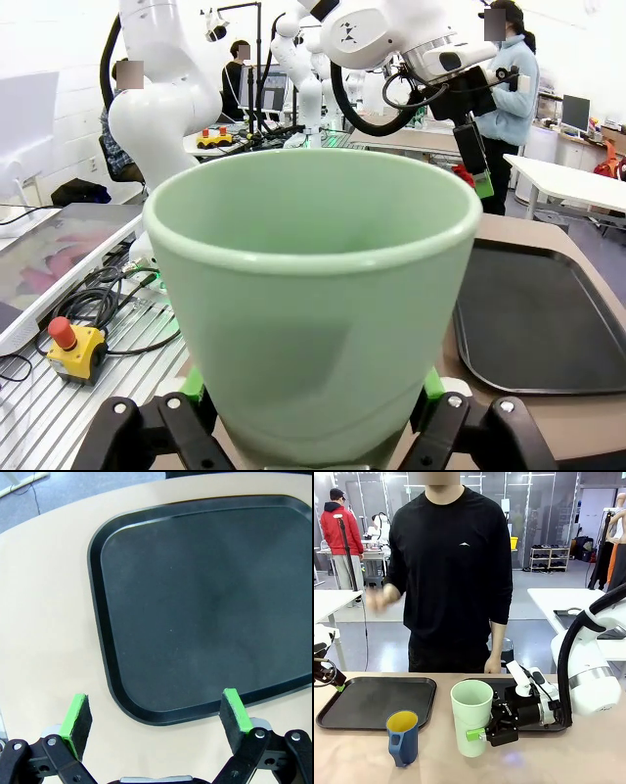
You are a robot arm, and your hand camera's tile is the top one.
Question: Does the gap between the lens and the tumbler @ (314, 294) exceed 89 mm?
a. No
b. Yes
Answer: a. No

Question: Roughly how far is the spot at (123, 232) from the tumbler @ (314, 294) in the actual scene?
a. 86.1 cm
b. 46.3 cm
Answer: a. 86.1 cm

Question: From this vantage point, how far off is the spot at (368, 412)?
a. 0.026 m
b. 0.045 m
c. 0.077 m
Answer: c. 0.077 m

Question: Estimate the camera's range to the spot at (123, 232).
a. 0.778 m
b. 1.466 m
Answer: a. 0.778 m

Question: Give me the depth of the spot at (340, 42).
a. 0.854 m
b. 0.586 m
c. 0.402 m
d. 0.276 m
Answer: c. 0.402 m

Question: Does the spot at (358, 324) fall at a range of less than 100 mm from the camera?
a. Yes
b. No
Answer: a. Yes

